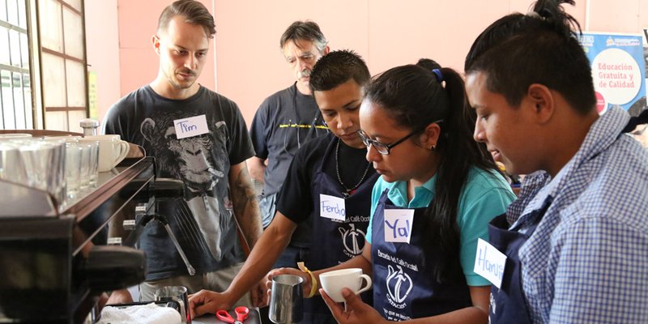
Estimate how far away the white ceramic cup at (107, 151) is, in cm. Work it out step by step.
Edge pixels: (82, 140), (125, 141)
True size ≈ 9.9 cm
Size in pixels = sqrt((125 - 82)^2 + (141 - 140)^2) = 43 px
Focal length ≈ 550 px
Depth = focal length * true size / size in pixels = 550 * 9.9 / 43 = 126.6 cm
